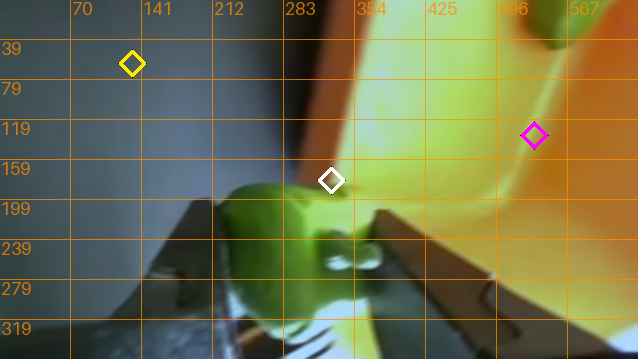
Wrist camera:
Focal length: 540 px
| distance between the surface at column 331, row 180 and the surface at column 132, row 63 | 7.9cm. |
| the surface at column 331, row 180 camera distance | 17.6cm. |
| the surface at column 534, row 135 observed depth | 25.9cm. |
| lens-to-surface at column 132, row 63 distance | 18.1cm. |
